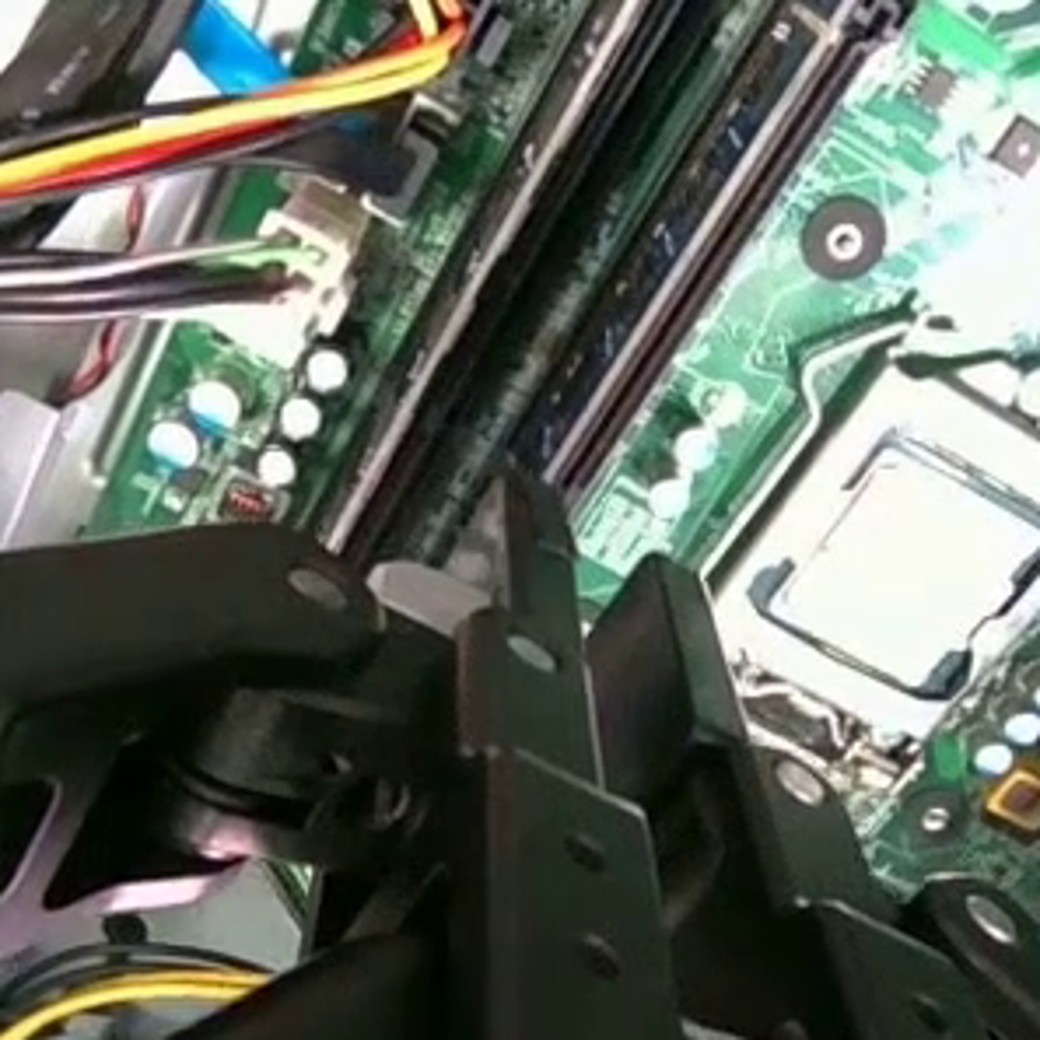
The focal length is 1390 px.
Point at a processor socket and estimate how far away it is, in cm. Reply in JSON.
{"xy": [933, 527], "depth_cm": 21.6}
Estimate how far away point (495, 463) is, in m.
0.214
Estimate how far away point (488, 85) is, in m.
0.190
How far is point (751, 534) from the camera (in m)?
0.221
